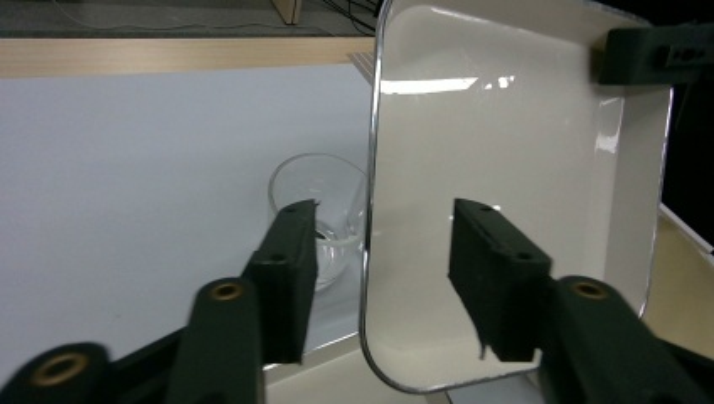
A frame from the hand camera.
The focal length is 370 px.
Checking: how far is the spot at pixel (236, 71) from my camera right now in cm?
41.2 centimeters.

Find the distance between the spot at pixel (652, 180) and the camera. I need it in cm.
18.2 centimeters.

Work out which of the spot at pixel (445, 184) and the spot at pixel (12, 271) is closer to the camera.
The spot at pixel (445, 184).

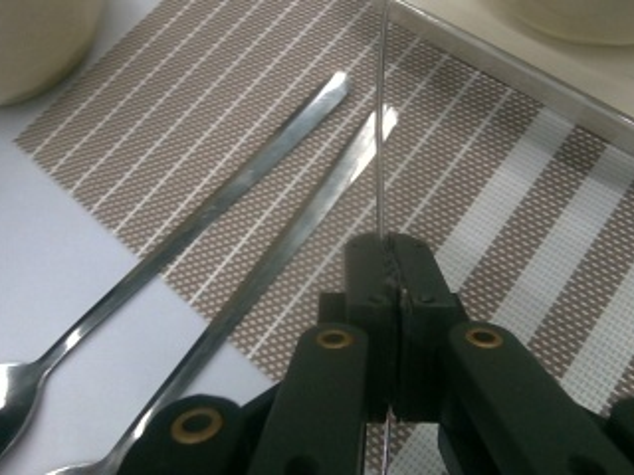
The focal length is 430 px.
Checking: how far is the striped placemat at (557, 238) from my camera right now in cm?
12.0 centimeters.

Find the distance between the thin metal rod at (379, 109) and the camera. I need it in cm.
14.5 centimeters.

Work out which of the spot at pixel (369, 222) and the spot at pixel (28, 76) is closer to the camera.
The spot at pixel (369, 222).

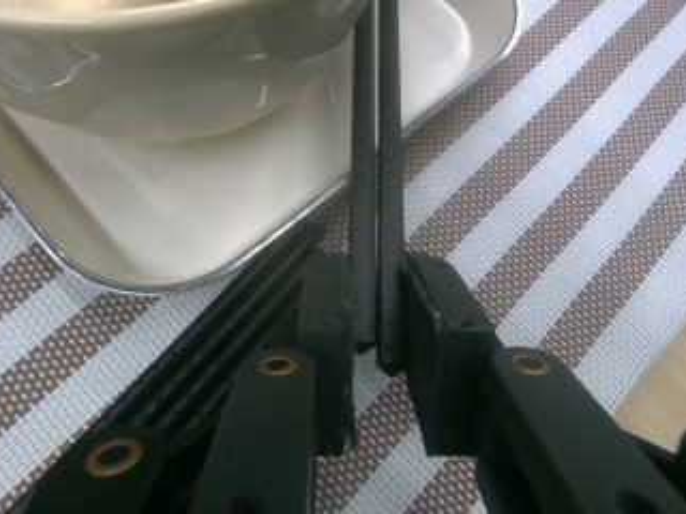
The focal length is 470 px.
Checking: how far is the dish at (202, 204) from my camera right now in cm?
12.6 centimeters.

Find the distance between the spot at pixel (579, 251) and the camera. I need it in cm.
14.0 centimeters.

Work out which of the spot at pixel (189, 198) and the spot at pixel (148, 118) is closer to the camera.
The spot at pixel (148, 118).

